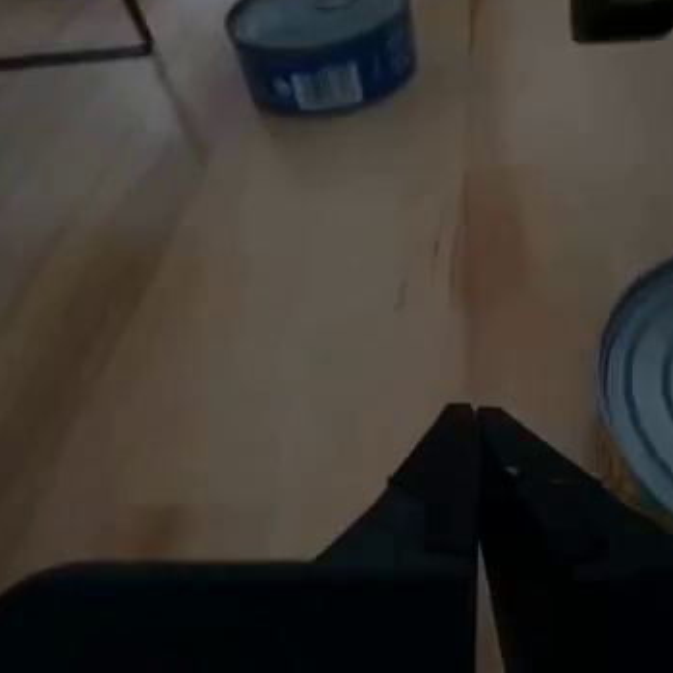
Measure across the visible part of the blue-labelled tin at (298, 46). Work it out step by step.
Physical span: about 7.8 cm
Opposite edges: (236, 46), (413, 46)
Span in the image = 413 - 236 = 177 px
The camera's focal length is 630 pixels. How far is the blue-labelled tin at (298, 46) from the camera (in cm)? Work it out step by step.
Depth = focal length * physical span / span in the image = 630 * 7.8 / 177 = 27.8 cm
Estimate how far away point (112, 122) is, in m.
0.300
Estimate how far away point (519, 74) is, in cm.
28.5
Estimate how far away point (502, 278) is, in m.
0.203
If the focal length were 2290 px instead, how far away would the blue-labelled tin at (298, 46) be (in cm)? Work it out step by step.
Depth = focal length * physical span / span in the image = 2290 * 7.8 / 177 = 100.9 cm
